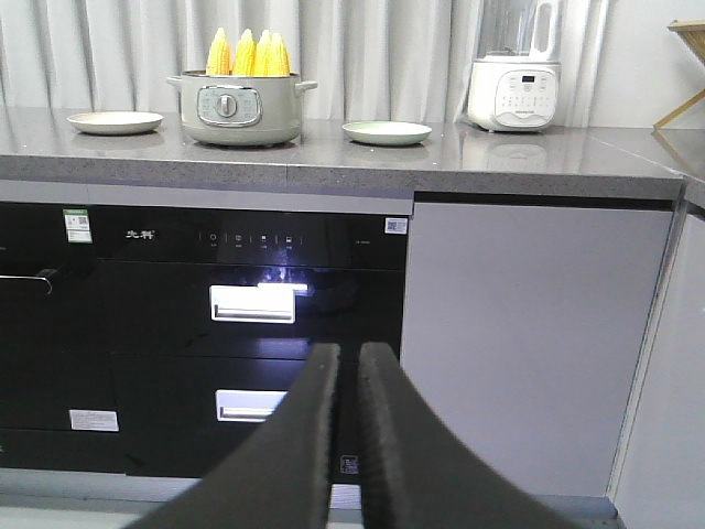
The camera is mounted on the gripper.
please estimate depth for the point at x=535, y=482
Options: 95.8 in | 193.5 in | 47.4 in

47.4 in

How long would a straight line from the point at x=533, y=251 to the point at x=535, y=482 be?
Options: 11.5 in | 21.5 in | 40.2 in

21.5 in

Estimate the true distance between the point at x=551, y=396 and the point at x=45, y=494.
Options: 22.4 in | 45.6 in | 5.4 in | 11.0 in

45.6 in

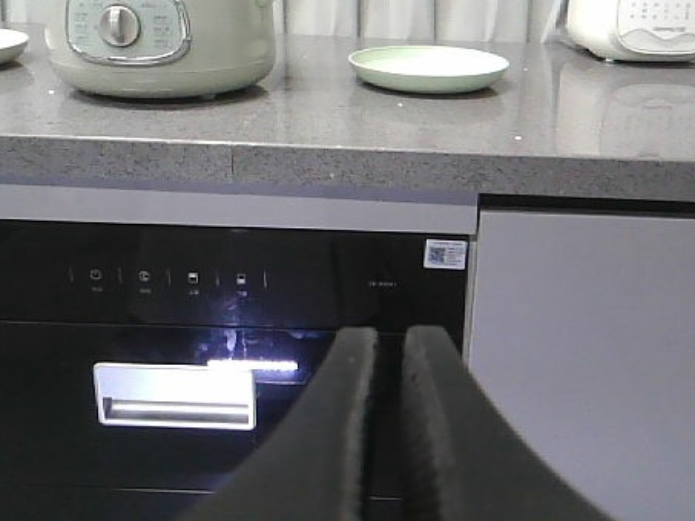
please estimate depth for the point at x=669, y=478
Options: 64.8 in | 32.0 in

32.0 in

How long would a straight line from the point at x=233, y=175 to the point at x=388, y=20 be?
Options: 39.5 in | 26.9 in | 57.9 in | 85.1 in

26.9 in

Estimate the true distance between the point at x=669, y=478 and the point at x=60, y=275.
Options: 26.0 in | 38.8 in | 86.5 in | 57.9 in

26.0 in

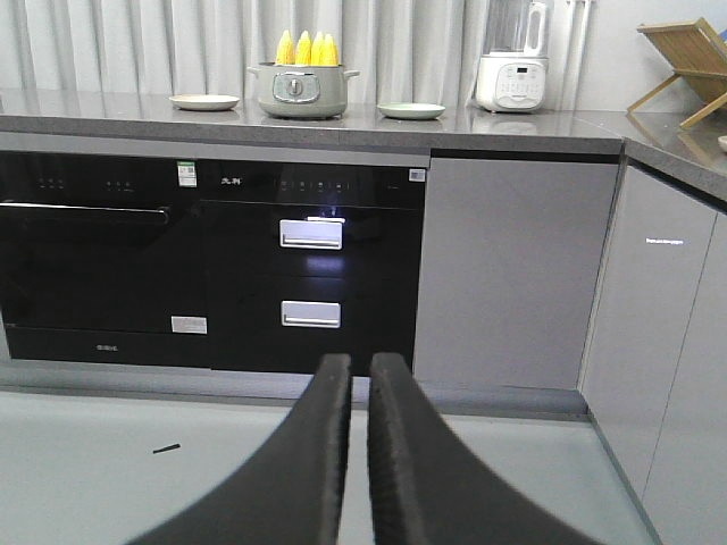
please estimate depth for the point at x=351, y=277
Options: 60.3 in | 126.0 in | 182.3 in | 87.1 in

60.3 in

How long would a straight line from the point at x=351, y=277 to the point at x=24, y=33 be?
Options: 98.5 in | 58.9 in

58.9 in

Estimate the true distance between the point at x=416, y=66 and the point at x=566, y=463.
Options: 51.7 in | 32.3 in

51.7 in

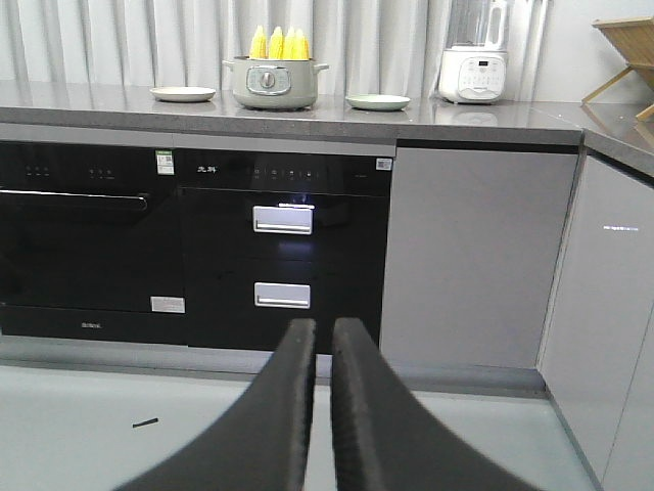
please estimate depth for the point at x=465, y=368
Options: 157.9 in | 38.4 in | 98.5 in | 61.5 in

61.5 in

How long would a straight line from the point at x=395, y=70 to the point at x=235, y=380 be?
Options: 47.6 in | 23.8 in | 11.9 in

47.6 in

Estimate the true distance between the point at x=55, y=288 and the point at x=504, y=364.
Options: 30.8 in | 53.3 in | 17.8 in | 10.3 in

53.3 in

